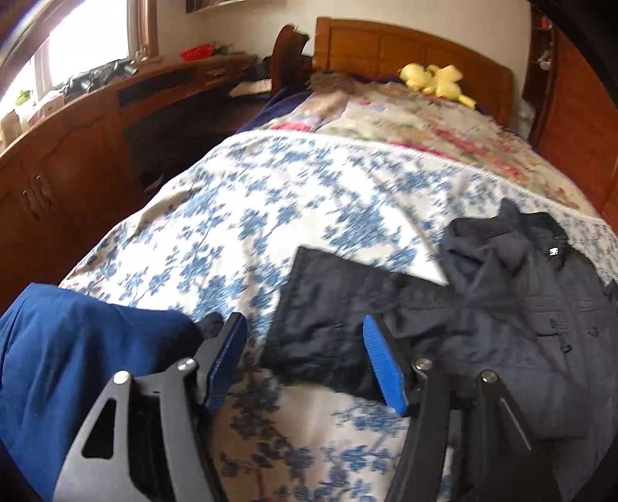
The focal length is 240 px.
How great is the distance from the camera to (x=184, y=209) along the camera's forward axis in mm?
274

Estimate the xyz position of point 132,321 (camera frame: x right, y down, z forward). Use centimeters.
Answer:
(-9.7, 3.6, 10.2)

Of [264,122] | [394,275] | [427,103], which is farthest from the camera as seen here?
[427,103]

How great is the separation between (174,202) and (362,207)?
0.252 meters

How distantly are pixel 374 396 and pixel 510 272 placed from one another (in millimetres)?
209

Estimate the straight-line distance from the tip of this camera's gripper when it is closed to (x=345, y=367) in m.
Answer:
0.050

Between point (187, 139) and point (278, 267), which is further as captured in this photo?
point (187, 139)

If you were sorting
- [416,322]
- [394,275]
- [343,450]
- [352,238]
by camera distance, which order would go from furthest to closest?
[352,238] → [394,275] → [416,322] → [343,450]

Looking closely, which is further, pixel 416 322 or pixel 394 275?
pixel 394 275

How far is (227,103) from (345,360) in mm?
1316

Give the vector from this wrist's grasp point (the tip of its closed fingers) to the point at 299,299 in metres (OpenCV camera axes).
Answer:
(-0.006, 0.000, 0.058)

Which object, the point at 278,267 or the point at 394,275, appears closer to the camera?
the point at 394,275

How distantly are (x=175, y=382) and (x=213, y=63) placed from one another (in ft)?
4.757

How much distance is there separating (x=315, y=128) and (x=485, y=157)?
54.6cm

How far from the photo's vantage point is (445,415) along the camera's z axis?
0.151ft

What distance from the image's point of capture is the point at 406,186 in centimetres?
33.3

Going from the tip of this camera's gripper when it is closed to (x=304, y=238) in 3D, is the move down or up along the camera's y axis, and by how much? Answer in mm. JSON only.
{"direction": "up", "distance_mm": 54}

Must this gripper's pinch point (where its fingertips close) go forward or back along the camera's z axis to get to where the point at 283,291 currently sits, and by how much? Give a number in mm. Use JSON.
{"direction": "forward", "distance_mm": 66}

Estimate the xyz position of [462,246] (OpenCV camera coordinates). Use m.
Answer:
(0.164, -0.010, 0.213)

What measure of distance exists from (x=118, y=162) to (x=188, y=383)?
2.809 ft

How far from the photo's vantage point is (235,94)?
3.397ft

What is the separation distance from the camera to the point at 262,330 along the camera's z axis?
174 mm

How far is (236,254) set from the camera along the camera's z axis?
0.741 feet

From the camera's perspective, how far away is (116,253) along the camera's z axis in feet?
0.727

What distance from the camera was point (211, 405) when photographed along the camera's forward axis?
0.198 ft

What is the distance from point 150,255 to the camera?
0.720 ft

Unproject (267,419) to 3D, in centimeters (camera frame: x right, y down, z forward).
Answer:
(-2.6, 10.7, 12.7)
